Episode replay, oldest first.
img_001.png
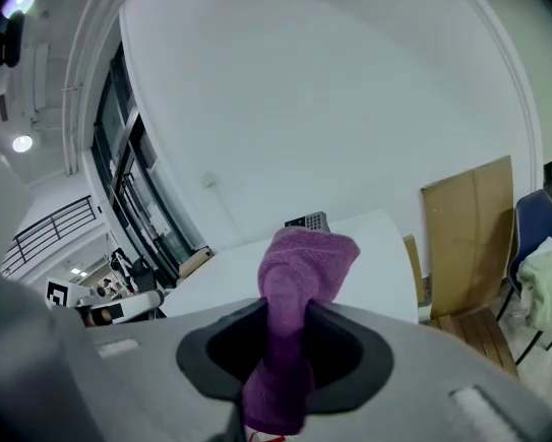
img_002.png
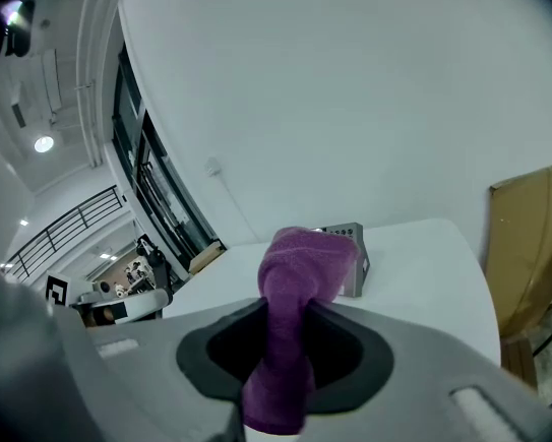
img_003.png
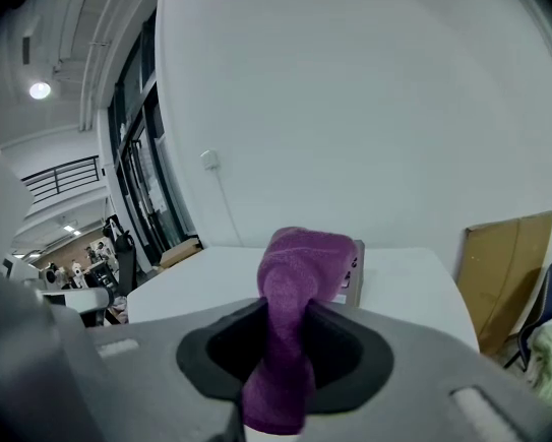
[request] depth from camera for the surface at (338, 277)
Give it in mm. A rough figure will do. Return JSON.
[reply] {"value_mm": 103}
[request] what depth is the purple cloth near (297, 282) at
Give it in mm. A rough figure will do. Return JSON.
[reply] {"value_mm": 96}
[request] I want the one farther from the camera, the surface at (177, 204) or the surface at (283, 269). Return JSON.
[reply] {"value": "surface at (177, 204)"}
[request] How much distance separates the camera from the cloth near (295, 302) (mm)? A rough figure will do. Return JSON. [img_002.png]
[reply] {"value_mm": 91}
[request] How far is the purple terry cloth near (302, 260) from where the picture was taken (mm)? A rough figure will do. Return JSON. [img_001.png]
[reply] {"value_mm": 102}
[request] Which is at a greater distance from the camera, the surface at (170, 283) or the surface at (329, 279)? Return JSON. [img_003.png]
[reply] {"value": "surface at (170, 283)"}
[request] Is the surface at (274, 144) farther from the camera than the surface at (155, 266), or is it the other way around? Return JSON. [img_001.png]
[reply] {"value": "surface at (155, 266)"}
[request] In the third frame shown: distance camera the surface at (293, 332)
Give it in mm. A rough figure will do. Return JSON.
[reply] {"value_mm": 89}
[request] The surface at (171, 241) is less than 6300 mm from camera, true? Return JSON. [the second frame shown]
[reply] {"value": true}
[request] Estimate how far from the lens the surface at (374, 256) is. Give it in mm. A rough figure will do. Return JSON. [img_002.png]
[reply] {"value_mm": 298}
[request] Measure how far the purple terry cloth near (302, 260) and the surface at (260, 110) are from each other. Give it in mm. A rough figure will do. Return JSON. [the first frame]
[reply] {"value_mm": 821}
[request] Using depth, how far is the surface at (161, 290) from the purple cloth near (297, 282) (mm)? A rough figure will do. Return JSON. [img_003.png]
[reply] {"value_mm": 758}
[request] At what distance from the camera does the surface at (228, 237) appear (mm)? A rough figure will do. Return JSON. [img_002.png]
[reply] {"value_mm": 1054}
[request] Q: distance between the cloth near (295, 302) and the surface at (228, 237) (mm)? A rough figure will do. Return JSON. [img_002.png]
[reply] {"value_mm": 1026}
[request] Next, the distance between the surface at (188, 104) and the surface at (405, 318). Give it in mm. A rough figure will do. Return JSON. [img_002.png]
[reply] {"value_mm": 1166}
